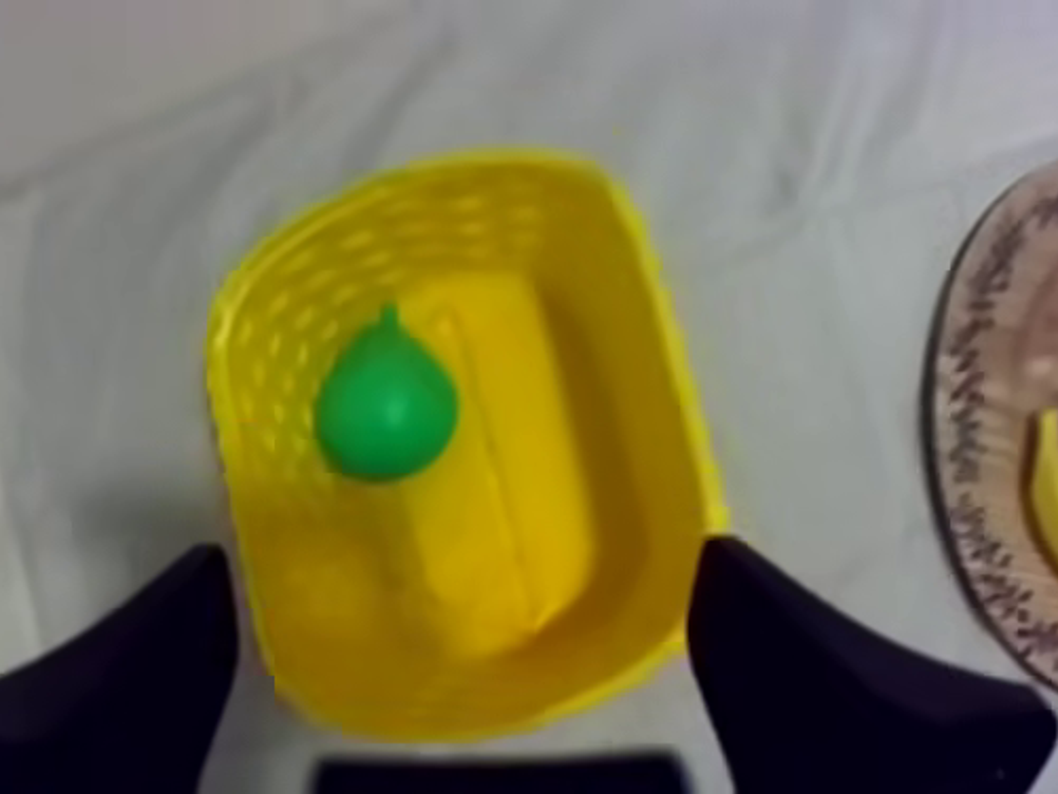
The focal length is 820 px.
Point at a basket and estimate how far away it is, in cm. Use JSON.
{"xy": [469, 592], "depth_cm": 41.6}
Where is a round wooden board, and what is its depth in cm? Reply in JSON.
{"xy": [1042, 341], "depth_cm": 36.8}
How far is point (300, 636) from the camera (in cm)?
34.0
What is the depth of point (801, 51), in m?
0.428
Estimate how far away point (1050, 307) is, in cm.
36.9
